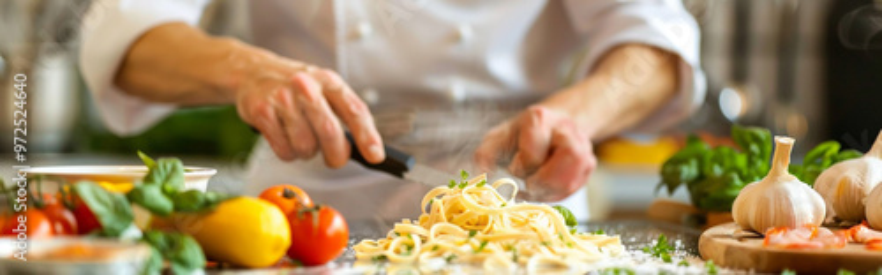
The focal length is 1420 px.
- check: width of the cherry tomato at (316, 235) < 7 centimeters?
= yes
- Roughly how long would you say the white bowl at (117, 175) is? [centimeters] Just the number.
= 15.5
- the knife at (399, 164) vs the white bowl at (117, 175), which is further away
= knife
